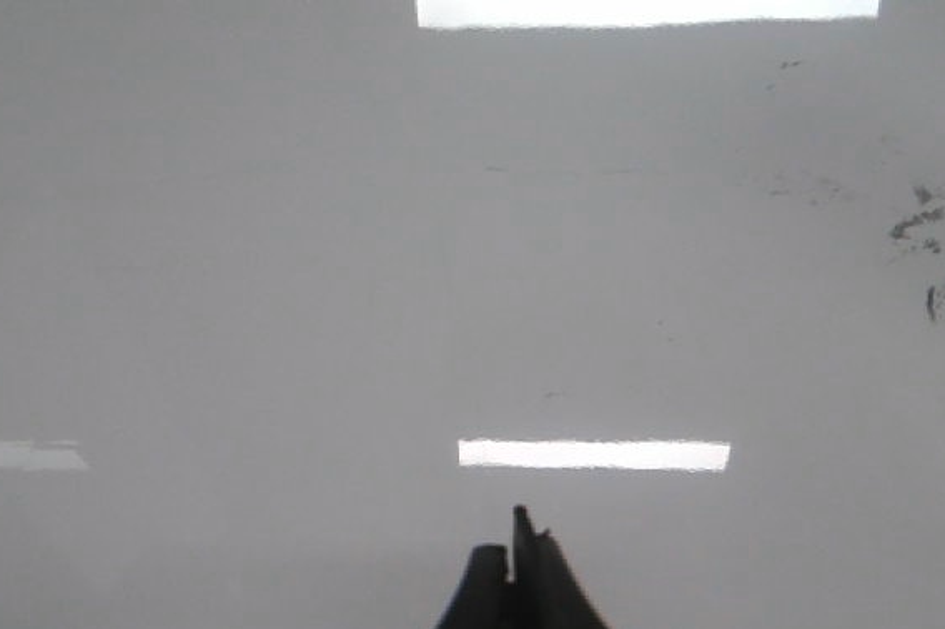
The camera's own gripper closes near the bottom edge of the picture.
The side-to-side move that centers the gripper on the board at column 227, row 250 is 12 cm left.
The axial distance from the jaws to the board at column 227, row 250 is 25 cm.
